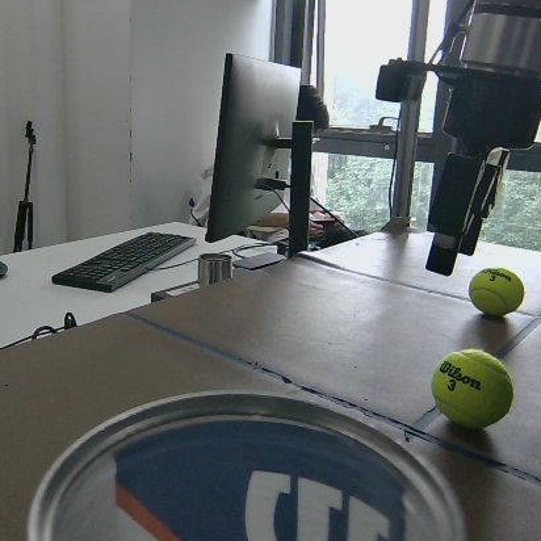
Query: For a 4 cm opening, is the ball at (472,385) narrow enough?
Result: no
